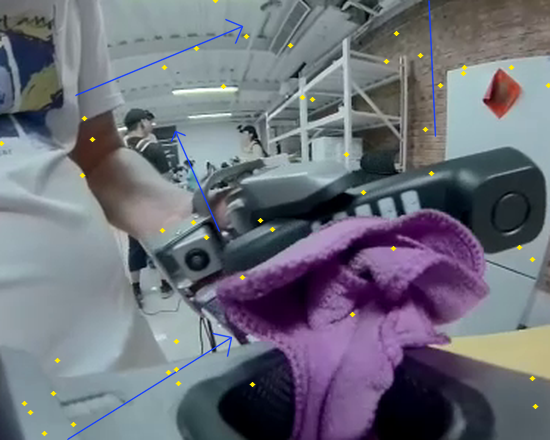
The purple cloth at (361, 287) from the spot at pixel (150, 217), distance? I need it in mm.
234 millimetres
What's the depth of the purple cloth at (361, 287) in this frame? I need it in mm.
79 millimetres
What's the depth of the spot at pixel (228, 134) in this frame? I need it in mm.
5667 millimetres
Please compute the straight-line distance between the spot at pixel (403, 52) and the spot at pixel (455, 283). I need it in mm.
2282 millimetres
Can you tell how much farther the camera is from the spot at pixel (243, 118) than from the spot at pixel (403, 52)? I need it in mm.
4214 millimetres
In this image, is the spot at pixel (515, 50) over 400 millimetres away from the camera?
Yes
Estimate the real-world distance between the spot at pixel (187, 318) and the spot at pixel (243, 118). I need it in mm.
5244 millimetres
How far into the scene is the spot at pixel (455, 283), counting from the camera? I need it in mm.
68 millimetres
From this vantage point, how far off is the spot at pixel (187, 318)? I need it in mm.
1645 millimetres
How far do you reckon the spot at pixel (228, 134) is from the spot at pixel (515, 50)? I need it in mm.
5747 millimetres
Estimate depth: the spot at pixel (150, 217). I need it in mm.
240 millimetres
